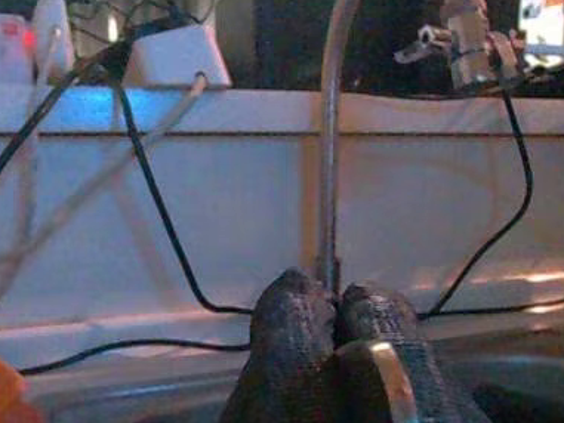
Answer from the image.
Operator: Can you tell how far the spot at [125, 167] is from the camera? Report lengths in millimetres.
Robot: 502
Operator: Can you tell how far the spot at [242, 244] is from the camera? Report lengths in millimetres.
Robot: 535
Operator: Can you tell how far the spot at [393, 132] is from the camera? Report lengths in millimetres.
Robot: 572
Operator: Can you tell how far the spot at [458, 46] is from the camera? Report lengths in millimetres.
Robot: 347
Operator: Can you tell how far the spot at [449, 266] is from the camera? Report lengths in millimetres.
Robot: 637
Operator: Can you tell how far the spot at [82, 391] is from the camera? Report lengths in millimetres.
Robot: 443
